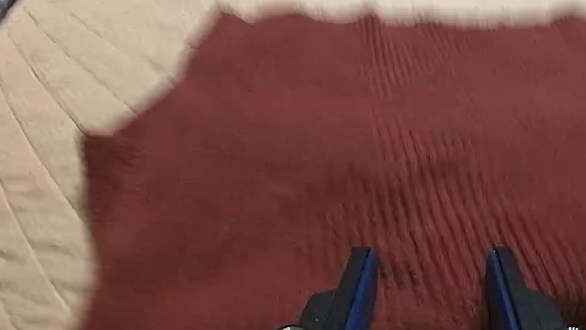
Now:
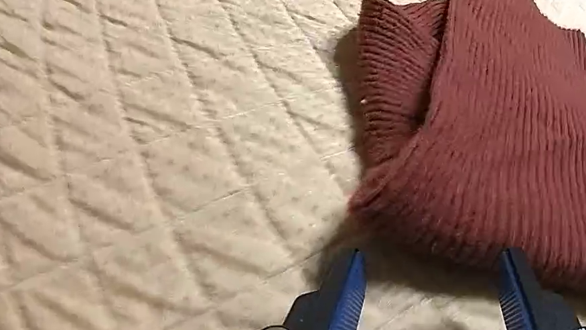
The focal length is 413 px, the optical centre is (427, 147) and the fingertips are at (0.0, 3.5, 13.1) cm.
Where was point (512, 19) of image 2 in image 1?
[261, 56]
